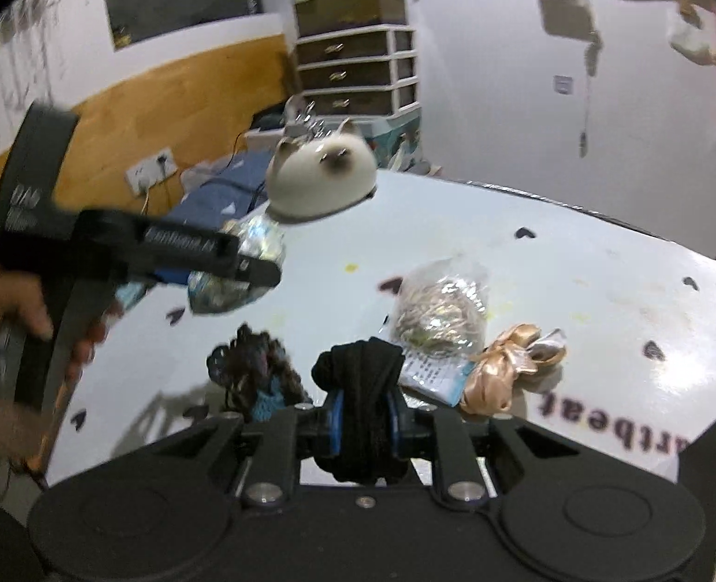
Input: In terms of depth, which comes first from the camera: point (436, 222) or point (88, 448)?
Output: point (88, 448)
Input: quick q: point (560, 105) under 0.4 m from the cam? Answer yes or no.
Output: no
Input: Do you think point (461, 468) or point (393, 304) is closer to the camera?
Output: point (461, 468)
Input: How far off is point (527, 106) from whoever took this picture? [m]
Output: about 0.882 m
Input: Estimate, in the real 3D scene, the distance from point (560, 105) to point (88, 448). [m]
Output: about 1.294 m
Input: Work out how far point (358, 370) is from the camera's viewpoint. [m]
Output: about 0.123 m
